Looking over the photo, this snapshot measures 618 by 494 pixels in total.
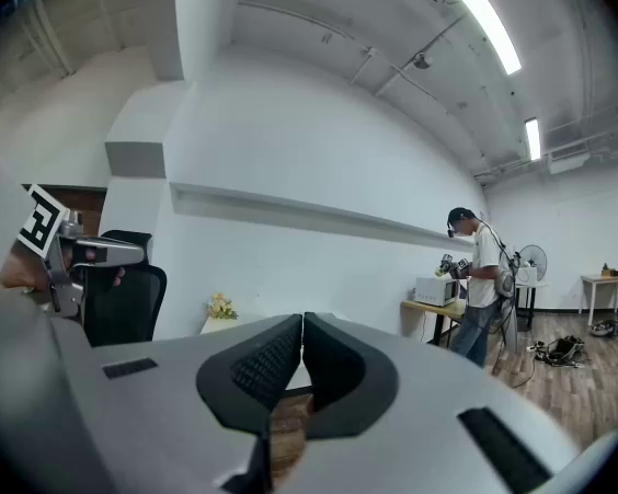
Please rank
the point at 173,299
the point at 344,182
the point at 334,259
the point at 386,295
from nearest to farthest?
the point at 173,299 < the point at 344,182 < the point at 334,259 < the point at 386,295

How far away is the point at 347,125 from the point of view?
1.247 m

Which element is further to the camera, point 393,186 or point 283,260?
point 393,186

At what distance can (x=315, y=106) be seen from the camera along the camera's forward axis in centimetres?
113.1

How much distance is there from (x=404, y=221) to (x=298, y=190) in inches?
41.28

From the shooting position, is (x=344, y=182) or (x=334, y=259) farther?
(x=334, y=259)

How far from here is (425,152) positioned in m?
1.761

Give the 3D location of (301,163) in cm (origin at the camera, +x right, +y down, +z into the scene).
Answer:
(-4.9, -57.0, 105.0)

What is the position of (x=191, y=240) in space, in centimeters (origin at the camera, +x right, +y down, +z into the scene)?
(-74.2, -3.1, 91.5)

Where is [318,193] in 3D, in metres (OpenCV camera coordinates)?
(0.064, -0.363, 1.082)

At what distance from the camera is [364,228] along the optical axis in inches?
56.12

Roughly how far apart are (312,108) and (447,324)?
3265 mm

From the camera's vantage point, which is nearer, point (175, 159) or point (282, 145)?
point (175, 159)

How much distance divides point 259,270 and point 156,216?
694mm

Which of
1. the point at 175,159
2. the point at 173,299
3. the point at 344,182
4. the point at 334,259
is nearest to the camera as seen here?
the point at 175,159

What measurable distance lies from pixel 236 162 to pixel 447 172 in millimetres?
2923

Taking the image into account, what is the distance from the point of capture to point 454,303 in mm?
1275

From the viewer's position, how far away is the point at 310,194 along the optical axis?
3.477 ft

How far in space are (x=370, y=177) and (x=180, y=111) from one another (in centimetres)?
145.9

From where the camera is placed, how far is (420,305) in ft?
4.557

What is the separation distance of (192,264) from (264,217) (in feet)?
1.850

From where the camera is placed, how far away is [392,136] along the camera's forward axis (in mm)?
1494

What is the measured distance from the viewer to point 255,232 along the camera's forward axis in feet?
3.525
